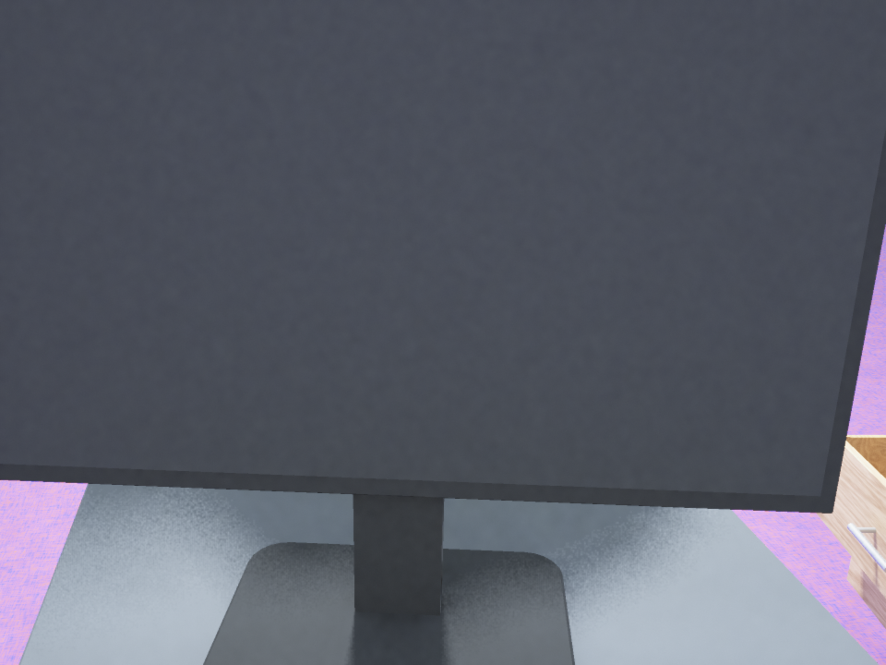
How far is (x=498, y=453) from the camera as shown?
0.525 metres

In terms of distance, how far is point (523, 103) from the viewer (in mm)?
460

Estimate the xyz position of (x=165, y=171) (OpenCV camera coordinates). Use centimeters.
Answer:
(-14.8, -8.6, 47.9)

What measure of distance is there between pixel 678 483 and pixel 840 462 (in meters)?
0.092

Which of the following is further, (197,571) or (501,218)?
(197,571)

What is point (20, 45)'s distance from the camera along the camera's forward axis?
1.515 ft

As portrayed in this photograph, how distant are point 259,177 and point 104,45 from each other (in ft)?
0.331

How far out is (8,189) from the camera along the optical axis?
1.596 feet

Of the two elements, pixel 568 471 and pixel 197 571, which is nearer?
pixel 568 471

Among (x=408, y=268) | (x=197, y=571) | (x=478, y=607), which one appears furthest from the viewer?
(x=197, y=571)

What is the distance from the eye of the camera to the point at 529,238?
48.2cm

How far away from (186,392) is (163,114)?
15.7 centimetres

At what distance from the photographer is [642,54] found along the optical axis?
1.475 feet

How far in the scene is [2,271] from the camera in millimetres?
502

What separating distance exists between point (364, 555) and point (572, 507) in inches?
8.87

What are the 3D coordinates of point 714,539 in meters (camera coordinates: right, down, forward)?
(0.207, 0.158, 0.685)

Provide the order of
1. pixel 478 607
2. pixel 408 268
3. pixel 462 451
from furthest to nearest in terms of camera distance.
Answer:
1. pixel 478 607
2. pixel 462 451
3. pixel 408 268

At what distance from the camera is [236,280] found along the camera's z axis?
0.497m

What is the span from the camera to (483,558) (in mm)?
637

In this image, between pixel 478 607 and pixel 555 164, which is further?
pixel 478 607

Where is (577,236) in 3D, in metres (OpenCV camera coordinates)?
(0.072, -0.051, 0.481)

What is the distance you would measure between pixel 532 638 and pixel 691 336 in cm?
21.2

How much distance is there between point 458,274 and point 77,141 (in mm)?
214
